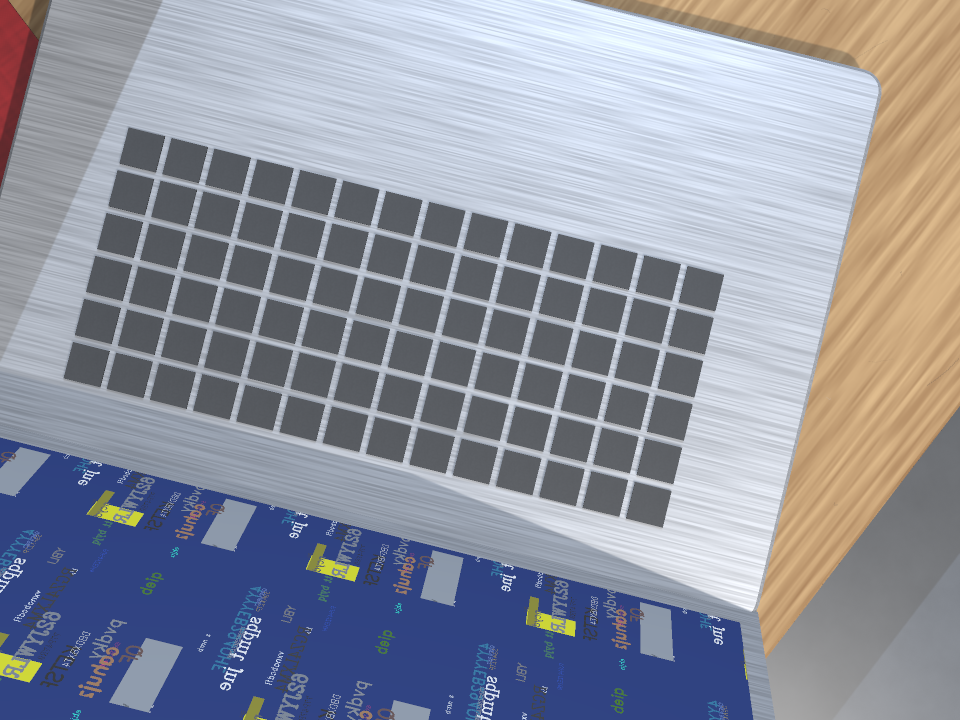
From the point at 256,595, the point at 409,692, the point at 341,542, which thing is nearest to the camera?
the point at 409,692

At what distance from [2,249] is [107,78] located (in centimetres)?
8.6

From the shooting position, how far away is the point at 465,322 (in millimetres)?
487

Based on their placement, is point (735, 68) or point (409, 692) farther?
point (735, 68)

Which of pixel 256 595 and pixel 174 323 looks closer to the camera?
pixel 256 595

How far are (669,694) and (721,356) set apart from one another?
14.4 centimetres

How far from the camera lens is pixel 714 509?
486 millimetres

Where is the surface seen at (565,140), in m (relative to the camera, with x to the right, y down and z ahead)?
(0.037, -0.094, 0.490)

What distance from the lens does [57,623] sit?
39.3cm

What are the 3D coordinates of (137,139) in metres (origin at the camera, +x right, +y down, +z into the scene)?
(-0.147, -0.095, 0.489)

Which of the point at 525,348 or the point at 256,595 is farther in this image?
the point at 525,348

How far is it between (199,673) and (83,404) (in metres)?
0.153

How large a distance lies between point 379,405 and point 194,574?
106 mm

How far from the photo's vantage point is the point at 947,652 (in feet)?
3.866

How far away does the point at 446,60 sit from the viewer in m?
0.491

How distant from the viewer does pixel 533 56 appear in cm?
49.2

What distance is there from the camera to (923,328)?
502mm

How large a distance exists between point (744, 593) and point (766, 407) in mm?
80

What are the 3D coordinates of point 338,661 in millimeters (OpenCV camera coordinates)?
(-50, 107, 406)

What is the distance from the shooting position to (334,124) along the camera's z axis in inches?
19.32

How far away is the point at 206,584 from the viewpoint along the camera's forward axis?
42.6 cm

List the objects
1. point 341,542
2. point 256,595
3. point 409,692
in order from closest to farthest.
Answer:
point 409,692
point 256,595
point 341,542

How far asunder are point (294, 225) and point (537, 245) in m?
0.104
